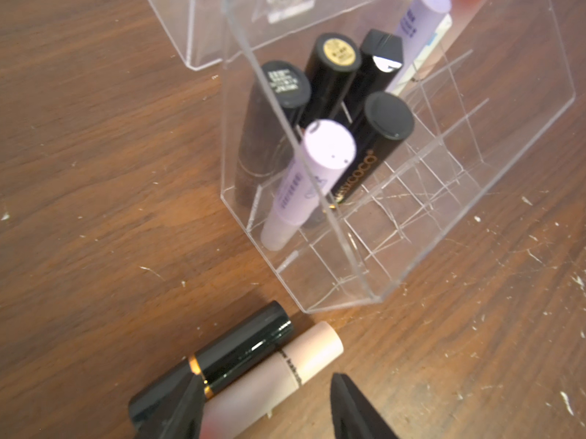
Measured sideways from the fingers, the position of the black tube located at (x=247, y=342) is 0.8 cm left.
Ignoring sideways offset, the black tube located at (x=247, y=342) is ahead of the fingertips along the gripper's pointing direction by 2.4 cm.
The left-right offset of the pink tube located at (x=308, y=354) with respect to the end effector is 2.2 cm right.
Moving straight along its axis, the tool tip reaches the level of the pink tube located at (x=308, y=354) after 2.2 cm.
